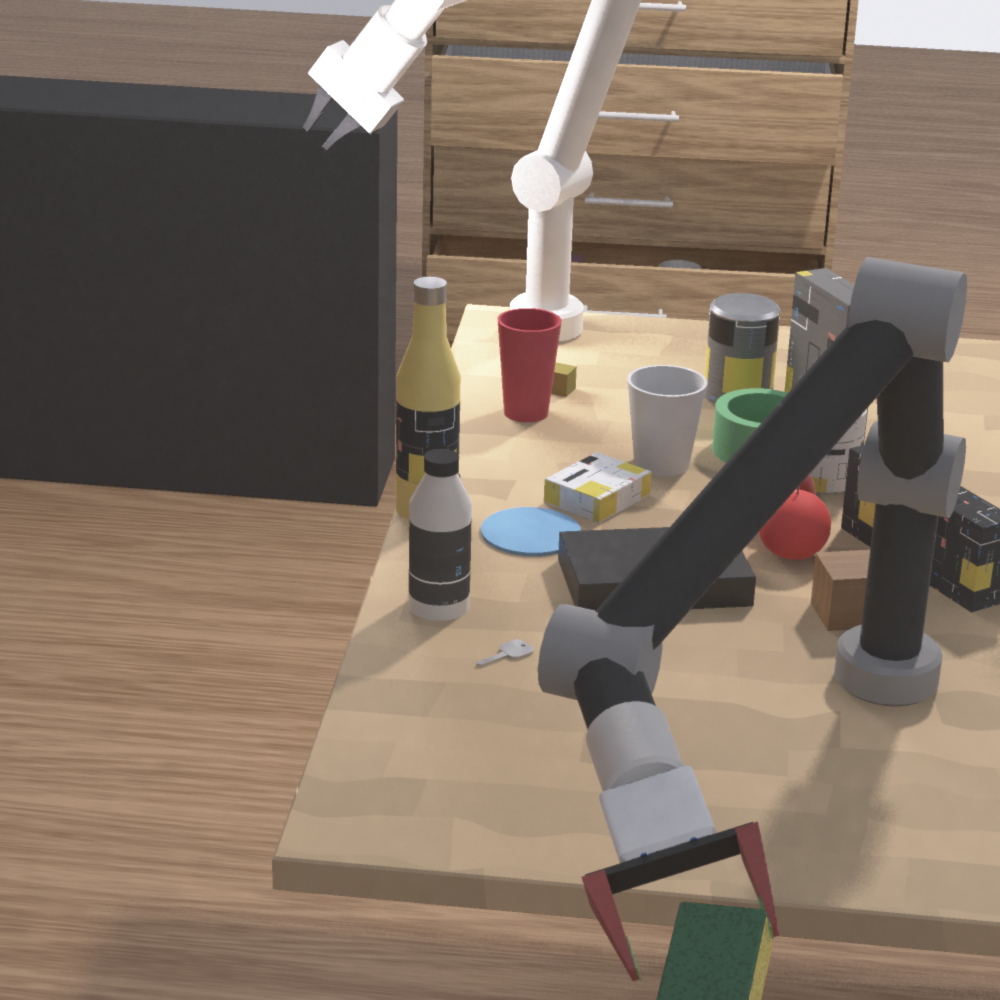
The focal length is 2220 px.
| distance from camera to the key at (509, 652) (m) | 1.88 |
| the cup at (527, 361) distance from viewpoint (m) | 2.28 |
| the point at (675, 775) depth (m) | 1.49 |
| the bottle at (425, 391) depth (m) | 2.05 |
